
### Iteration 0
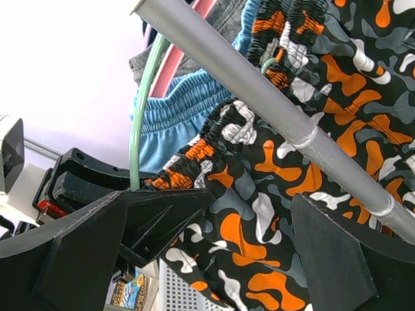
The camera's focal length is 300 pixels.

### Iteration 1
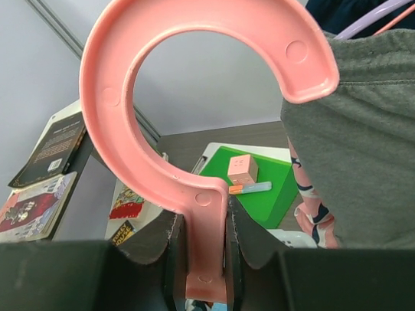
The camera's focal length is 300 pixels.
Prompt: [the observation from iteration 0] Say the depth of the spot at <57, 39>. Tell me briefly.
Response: Around 83.0 centimeters.

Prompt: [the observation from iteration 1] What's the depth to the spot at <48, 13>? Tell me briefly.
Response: About 85.1 centimeters from the camera.

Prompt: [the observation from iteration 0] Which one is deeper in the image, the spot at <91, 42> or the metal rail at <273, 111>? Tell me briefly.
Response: The spot at <91, 42>, by depth.

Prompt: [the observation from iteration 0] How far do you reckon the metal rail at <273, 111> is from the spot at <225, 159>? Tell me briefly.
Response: Around 7.7 centimeters, point to point.

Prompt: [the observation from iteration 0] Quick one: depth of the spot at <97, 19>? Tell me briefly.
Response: Roughly 79.0 centimeters from the viewpoint.

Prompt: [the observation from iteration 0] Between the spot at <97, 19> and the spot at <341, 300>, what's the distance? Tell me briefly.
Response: ~87.0 centimeters

